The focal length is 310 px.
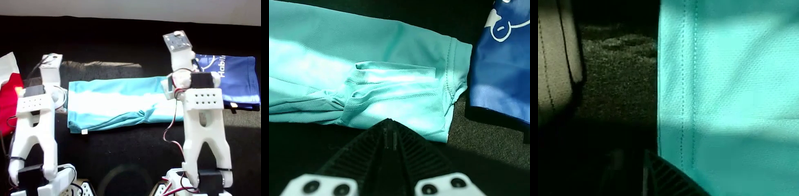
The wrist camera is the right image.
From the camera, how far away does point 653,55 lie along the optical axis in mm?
158

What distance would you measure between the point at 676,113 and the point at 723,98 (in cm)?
2.5

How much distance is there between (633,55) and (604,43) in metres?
0.02

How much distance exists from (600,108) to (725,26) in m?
0.07

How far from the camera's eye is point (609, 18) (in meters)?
0.15

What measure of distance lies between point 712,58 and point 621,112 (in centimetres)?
5.4

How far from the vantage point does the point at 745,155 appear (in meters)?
0.17

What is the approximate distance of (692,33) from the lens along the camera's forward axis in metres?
0.15

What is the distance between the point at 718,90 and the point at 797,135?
0.157 feet

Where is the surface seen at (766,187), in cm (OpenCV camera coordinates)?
(5.1, 4.7, 16.7)

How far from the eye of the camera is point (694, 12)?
14.7 centimetres

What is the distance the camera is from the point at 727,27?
6.00 inches

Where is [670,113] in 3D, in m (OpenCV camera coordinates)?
(0.001, 0.008, 0.157)

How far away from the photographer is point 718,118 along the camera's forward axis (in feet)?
0.53

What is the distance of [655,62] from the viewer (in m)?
0.16

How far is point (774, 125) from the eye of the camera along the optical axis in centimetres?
16.4

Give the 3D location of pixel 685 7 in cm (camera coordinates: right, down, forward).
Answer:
(0.8, -4.1, 14.6)

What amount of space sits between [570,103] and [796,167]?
122 millimetres
